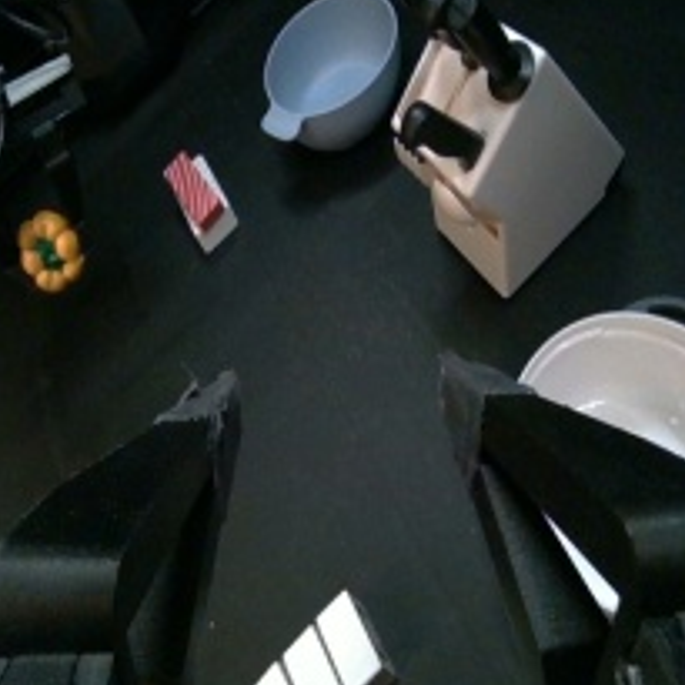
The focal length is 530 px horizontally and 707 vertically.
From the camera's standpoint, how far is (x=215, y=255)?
0.516m

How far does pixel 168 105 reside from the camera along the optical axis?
667mm

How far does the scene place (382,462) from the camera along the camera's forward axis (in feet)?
1.212

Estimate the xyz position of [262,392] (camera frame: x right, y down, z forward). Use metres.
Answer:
(-0.066, 0.031, 0.428)

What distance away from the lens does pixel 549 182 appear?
0.342 m

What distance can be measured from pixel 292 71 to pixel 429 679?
44.2cm

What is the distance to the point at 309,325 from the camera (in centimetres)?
44.1

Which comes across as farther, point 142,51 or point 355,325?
point 142,51

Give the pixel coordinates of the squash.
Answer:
(45, 248)

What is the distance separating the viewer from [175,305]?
505 millimetres

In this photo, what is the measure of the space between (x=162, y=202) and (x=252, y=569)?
352 mm

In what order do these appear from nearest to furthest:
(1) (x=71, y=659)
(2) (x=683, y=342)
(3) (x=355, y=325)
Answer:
(1) (x=71, y=659)
(2) (x=683, y=342)
(3) (x=355, y=325)

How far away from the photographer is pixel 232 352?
1.495ft

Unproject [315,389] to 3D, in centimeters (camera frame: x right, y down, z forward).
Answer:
(-2.1, 2.7, 41.2)

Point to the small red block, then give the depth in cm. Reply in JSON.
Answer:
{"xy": [195, 198], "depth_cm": 52.6}

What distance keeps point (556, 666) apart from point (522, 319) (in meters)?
0.297

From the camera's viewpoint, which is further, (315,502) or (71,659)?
(315,502)

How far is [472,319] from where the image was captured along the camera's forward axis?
39.3cm

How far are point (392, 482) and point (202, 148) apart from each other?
393mm
